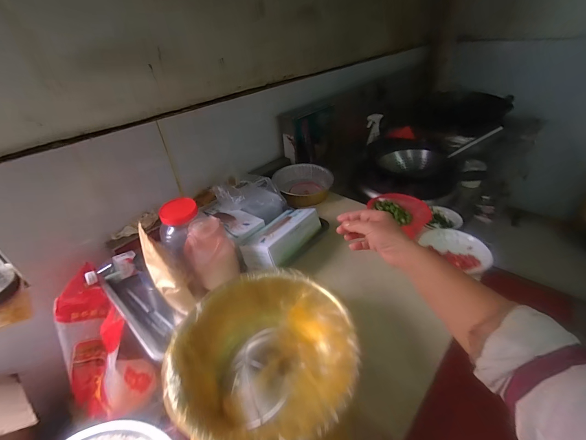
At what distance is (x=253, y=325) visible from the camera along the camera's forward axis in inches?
24.63

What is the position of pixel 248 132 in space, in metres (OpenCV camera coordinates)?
(-0.159, -0.310, 0.990)

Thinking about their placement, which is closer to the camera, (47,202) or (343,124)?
(47,202)

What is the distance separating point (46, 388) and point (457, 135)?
1.927 m

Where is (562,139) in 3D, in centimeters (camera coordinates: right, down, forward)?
(137.3, -40.9, 144.1)

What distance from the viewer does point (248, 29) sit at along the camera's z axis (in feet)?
2.952

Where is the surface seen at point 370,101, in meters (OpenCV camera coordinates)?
(0.376, -0.574, 1.361)

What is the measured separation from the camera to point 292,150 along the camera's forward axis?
113.2 cm

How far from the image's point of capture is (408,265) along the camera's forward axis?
38.8cm

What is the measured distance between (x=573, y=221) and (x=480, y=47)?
3.692ft

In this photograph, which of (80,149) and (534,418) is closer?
(534,418)

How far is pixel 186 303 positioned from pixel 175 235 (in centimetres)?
19.7

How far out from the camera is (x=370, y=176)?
115.2 cm

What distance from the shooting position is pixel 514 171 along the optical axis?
1.431 meters

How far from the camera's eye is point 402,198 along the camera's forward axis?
951mm

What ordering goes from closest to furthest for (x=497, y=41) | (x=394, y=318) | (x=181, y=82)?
(x=394, y=318) < (x=181, y=82) < (x=497, y=41)

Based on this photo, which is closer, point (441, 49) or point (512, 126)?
point (512, 126)

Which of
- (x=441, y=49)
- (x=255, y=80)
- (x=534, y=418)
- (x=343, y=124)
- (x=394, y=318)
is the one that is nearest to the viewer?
(x=534, y=418)

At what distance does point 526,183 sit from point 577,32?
78.9 centimetres

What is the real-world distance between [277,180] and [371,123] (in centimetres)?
50.3

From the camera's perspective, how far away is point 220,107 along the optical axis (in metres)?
0.902

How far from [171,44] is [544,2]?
1573 millimetres

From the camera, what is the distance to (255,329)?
625mm
